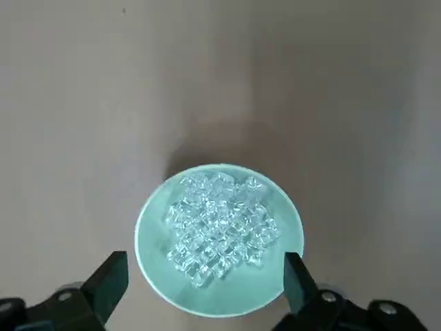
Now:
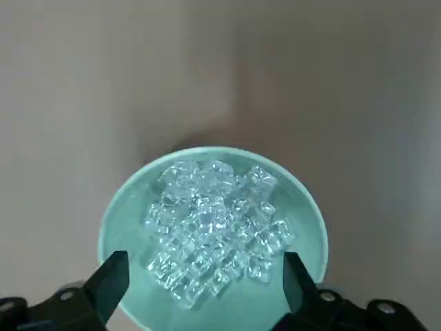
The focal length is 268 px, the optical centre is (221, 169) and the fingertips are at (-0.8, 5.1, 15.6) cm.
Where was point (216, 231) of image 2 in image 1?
[221, 227]
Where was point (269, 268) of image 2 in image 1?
[261, 256]
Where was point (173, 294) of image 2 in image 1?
[188, 275]
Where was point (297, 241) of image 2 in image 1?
[283, 235]
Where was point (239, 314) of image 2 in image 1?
[239, 291]
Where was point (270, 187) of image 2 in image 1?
[262, 193]
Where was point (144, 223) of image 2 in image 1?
[165, 220]
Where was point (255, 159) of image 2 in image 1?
[249, 173]
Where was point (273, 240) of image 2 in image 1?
[265, 234]
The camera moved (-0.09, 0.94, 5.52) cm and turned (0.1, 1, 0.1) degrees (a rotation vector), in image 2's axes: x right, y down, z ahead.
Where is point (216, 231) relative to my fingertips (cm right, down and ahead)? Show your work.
Match in image 1: (221, 227)
Lens distortion: small
With the camera's turn undone = (221, 227) rotated by (-0.1, -1, -0.1) degrees = (216, 228)
Parallax in y = 228 - 231 = -3 px, too small to triangulate
Depth: about 19.3 cm
Right of the camera = (x - centre x) * depth / focal length = (216 - 221) * 19.3 / 268 = -0.4 cm
Down from the camera = (y - centre y) * depth / focal length = (231 - 169) * 19.3 / 268 = 4.5 cm
From the fingertips = (right, down, depth) - fingertips = (-0.4, 4.5, 19.3) - (-0.8, 5.1, 15.6) = (0.4, -0.6, 3.7) cm
Would the fingertips close on that exact spot? no
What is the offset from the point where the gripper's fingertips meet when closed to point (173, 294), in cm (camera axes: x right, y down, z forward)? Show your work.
Match in image 1: (188, 275)
Lens distortion: small
With the camera's turn undone = (188, 275) rotated by (-0.1, -1, -0.1) degrees = (183, 276)
Parallax in y = 276 - 294 = -18 px
Pixels from centre = 276 - 169 = 107 px
Depth = (focal length * move down - pixels from centre * move ahead) / parallax = (268 * 0.94 - 107 * 5.52) / (-18) = (251.92 - 590.64) / (-18) = -338.72 / (-18) = 18.8 cm
Right of the camera = (x - centre x) * depth / focal length = (173 - 221) * 18.8 / 268 = -3.4 cm
Down from the camera = (y - centre y) * depth / focal length = (294 - 169) * 18.8 / 268 = 8.8 cm
From the fingertips = (right, down, depth) - fingertips = (-3.4, 8.8, 18.8) - (-0.8, 5.1, 15.6) = (-2.6, 3.7, 3.2) cm
Would the fingertips close on that exact spot? no
